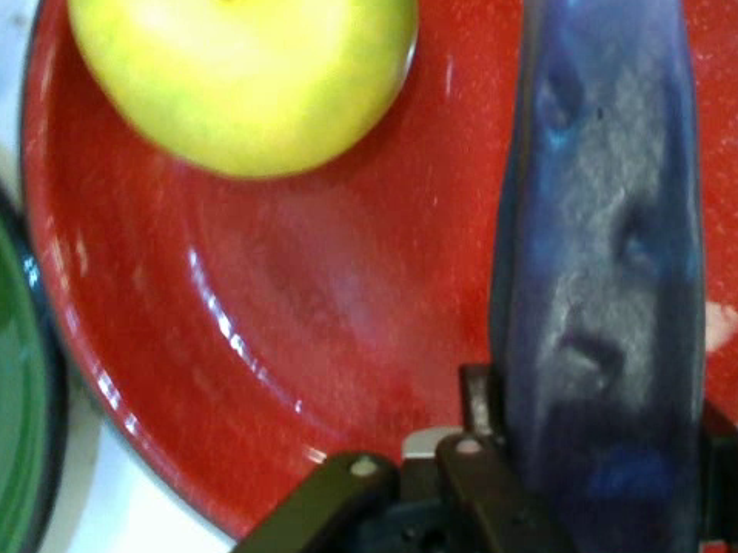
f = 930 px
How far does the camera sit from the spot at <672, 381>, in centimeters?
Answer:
14.6 centimeters.
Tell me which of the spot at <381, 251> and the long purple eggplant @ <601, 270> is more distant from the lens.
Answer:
The spot at <381, 251>.
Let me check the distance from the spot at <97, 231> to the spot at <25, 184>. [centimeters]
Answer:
2.3 centimeters.
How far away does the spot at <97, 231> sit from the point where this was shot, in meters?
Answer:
0.265 meters.
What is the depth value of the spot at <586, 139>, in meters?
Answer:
0.144 meters.
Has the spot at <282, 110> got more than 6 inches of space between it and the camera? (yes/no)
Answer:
Yes.
